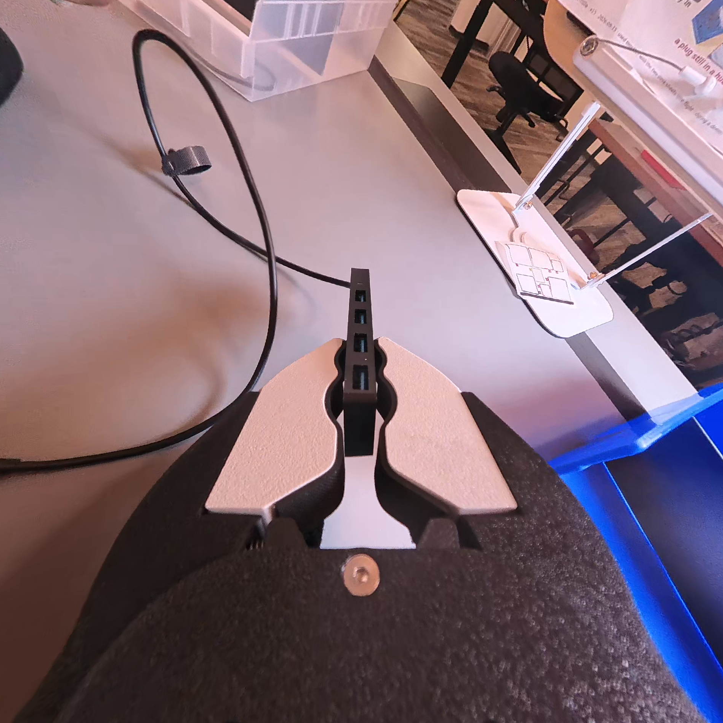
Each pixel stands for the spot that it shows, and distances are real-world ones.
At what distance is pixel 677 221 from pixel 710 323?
72.6cm

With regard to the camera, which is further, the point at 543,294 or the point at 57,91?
the point at 543,294

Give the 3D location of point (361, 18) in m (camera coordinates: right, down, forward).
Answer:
(0.000, -0.408, 0.364)

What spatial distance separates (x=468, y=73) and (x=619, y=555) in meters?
4.731

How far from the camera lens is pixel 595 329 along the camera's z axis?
37.2 cm

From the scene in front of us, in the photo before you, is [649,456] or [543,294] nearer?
[649,456]

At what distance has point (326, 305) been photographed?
232mm

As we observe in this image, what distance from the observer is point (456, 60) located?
192.8 cm

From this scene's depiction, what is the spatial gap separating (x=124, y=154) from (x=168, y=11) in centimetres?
16.7

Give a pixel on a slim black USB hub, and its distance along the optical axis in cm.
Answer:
(359, 332), 12.0 cm

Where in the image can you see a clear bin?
(273, 40)

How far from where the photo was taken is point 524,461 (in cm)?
7.3

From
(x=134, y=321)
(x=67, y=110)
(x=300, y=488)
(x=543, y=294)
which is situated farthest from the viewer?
(x=543, y=294)

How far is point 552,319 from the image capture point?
0.339m

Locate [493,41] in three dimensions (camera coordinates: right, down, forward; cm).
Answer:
(176.3, -427.9, 408.3)

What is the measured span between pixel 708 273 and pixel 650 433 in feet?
5.173

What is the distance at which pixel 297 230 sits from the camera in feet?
0.841

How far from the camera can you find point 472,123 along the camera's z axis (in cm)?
53.1

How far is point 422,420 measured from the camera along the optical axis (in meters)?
0.085
